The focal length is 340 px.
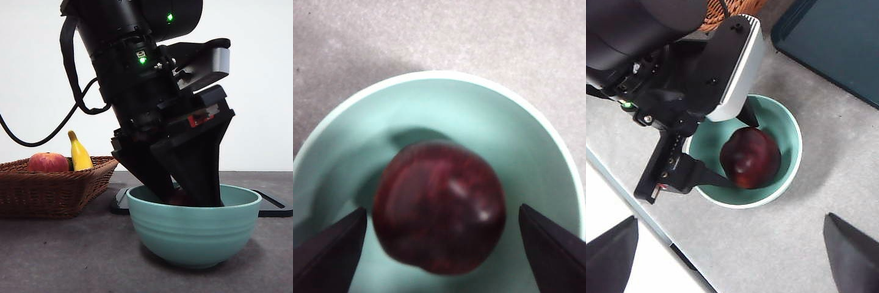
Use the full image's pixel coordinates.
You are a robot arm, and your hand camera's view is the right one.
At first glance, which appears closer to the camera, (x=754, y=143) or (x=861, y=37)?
(x=754, y=143)

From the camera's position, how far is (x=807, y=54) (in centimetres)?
41.8

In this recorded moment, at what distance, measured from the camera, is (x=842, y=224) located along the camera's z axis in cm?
11.0

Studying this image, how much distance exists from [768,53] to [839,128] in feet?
0.45

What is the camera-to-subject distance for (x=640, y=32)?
0.17m

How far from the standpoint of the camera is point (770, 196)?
299 millimetres

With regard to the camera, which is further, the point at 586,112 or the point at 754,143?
the point at 586,112

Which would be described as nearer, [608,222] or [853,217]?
[853,217]

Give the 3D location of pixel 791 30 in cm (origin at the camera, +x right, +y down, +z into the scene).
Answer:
(7.4, -14.7, 43.8)

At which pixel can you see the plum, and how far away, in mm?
(749, 157), 326 mm

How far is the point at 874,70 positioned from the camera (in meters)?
0.39

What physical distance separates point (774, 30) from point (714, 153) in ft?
0.60

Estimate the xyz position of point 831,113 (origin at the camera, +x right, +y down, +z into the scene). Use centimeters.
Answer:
(11.1, -3.6, 38.6)

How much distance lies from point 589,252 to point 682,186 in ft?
0.61

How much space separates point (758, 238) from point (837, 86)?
0.628 ft

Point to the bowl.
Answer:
(791, 160)

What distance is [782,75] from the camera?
422mm

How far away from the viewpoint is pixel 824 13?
43.2 cm

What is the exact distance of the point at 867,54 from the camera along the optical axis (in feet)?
1.29
